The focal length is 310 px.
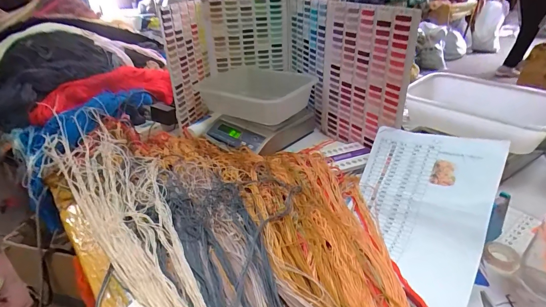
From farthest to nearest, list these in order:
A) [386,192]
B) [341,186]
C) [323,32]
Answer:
[323,32] > [341,186] > [386,192]

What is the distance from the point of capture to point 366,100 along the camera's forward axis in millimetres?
642

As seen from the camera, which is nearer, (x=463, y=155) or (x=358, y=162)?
(x=463, y=155)

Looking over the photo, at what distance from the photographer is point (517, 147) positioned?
21.28 inches

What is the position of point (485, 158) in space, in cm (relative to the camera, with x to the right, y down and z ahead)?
(32.2, 0.7, 46.9)

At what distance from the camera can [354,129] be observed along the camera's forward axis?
71.4 centimetres

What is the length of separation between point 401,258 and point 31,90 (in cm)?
93.8

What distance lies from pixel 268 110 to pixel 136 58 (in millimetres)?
596

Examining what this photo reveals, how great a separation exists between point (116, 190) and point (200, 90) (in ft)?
1.067

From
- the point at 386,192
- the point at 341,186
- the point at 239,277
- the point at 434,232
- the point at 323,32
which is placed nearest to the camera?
the point at 239,277

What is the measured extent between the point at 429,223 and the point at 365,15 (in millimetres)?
374

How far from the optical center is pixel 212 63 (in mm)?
916

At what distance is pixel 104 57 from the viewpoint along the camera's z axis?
0.955m

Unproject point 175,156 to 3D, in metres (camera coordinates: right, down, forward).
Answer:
(-0.218, 0.006, 0.692)

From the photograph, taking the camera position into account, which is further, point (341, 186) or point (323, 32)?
point (323, 32)

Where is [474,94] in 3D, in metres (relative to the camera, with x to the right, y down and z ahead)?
(0.456, -0.133, 0.703)

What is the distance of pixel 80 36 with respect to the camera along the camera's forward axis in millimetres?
913

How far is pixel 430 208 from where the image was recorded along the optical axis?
1.602 feet

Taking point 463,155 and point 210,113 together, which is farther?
point 210,113

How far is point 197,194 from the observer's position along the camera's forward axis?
0.554 metres

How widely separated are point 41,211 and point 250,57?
0.658m

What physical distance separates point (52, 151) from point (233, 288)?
0.515 meters

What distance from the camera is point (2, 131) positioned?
0.803 m
